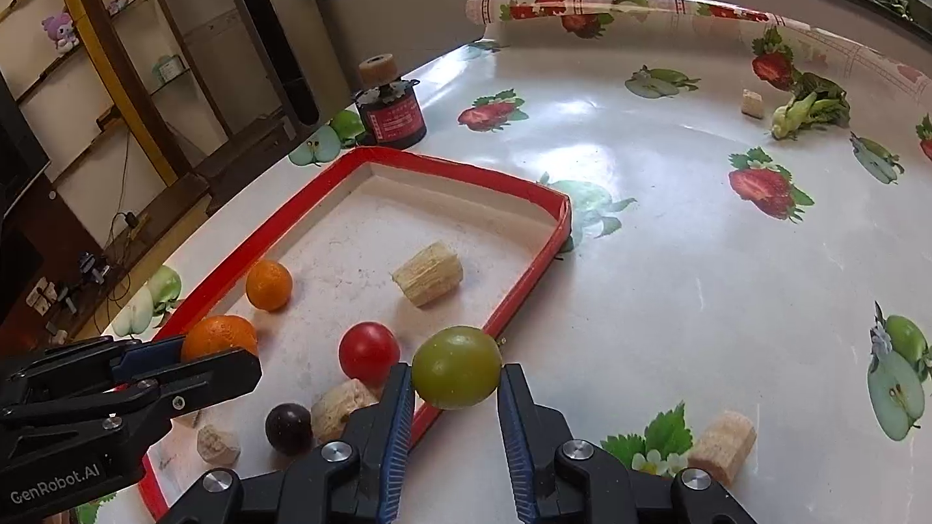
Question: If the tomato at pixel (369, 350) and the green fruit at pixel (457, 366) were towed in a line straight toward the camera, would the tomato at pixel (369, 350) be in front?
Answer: no

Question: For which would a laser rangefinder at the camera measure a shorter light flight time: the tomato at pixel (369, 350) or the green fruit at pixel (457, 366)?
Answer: the green fruit

